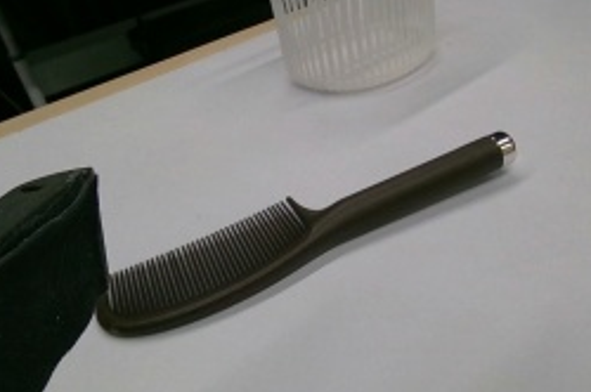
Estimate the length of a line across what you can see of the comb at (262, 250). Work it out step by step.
True size: about 21.9 cm
Endpoints: (99, 321), (514, 142)
Apparent size = sqrt((514 - 99)^2 + (321 - 142)^2) = 452 px
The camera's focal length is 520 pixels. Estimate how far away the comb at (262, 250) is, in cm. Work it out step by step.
Distance = focal length * true size / apparent size = 520 * 21.9 / 452 = 25.2 cm
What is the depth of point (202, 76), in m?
0.46
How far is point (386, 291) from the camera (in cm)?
22.0
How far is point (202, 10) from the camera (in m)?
1.49
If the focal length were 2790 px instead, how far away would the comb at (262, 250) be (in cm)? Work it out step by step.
Distance = focal length * true size / apparent size = 2790 * 21.9 / 452 = 135.2 cm
